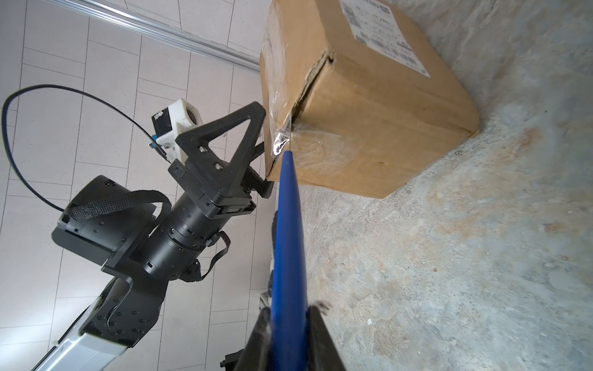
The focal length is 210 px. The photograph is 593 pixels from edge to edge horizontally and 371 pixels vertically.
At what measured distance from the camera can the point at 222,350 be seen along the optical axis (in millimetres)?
675

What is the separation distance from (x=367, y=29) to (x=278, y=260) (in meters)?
0.178

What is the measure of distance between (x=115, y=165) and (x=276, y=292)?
0.713m

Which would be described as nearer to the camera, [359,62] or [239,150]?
[359,62]

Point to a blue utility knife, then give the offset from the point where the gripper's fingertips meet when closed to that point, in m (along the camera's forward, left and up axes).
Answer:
[289, 240], offset (-0.004, -0.003, 0.034)

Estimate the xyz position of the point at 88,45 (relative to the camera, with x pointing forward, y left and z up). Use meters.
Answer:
(0.565, 0.531, 0.395)

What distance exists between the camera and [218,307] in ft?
2.205

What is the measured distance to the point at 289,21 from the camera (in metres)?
0.173

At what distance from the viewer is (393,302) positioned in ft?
0.811

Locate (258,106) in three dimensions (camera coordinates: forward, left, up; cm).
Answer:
(18.5, 2.5, 7.8)

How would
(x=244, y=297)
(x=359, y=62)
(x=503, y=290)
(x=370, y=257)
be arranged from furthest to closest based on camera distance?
(x=244, y=297) > (x=370, y=257) > (x=503, y=290) > (x=359, y=62)

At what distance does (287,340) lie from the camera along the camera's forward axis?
6.8 centimetres

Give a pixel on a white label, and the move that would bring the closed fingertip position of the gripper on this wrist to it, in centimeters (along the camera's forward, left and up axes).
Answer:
(381, 31), offset (8.2, -8.3, 18.4)

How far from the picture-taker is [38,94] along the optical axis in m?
0.533

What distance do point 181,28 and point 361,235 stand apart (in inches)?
28.79

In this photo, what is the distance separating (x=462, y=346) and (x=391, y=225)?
0.394 feet

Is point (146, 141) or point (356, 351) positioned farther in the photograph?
point (146, 141)

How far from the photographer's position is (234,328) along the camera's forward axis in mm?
691

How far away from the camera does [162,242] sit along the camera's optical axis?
0.224 meters
